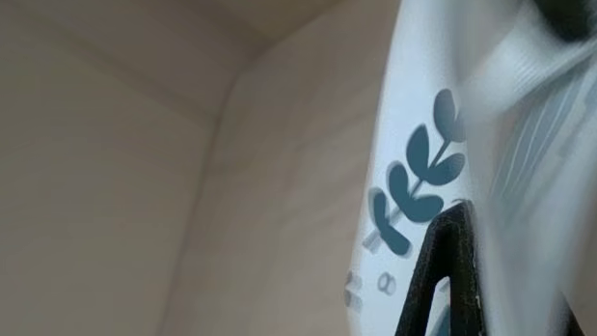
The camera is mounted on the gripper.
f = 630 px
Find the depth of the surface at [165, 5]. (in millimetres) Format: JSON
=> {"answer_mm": 452}
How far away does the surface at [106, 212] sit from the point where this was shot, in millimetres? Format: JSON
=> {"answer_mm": 397}
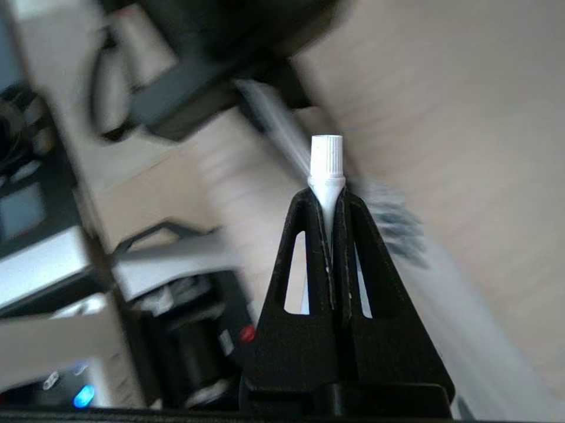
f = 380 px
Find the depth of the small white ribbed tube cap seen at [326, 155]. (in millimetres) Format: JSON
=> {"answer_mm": 124}
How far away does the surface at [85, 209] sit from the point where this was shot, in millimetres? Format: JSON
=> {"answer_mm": 481}
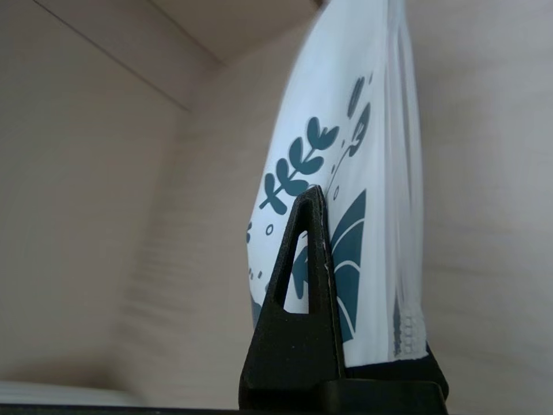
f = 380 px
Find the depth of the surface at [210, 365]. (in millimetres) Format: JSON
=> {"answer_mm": 233}
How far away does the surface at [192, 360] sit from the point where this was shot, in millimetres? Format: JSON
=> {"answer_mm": 245}
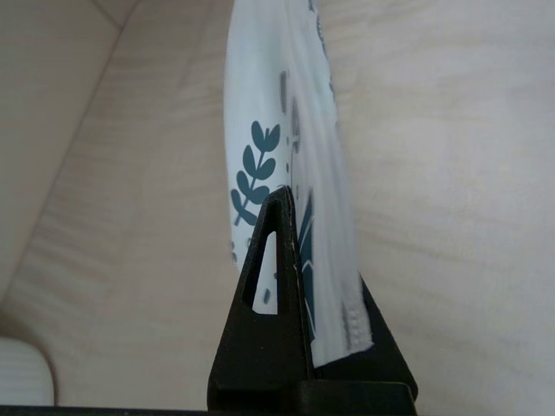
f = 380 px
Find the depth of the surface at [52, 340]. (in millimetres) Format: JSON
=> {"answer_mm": 223}
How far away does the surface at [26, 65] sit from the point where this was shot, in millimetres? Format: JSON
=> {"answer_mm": 275}
